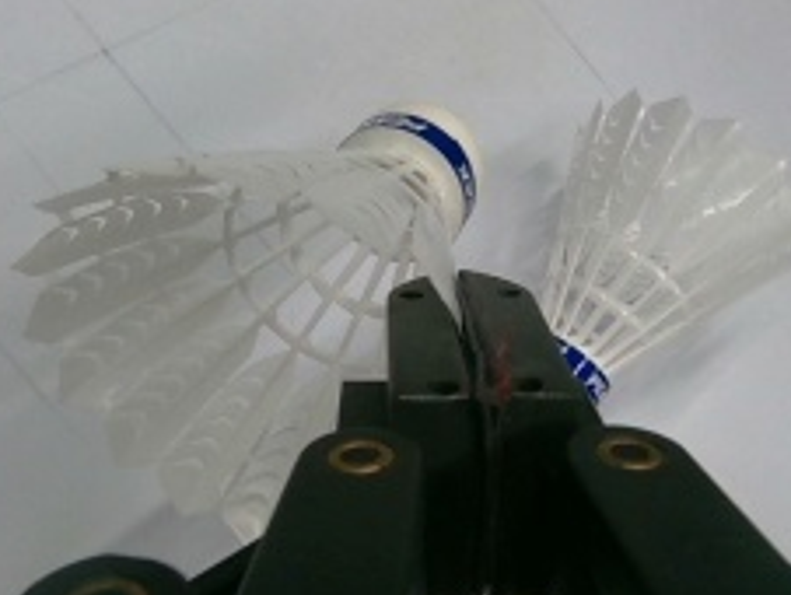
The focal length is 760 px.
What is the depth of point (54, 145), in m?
0.17
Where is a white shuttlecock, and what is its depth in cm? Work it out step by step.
Pixel: (684, 225)
Edge pixels: (584, 130), (709, 311)
Span in the image = √((709 − 584)² + (311 − 130)²) = 220 px
Actual span ≈ 5.3 cm
Depth = focal length × actual span / span in the image = 760 × 5.3 / 220 = 18.3 cm
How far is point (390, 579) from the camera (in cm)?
6.3
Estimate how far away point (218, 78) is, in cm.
18.9
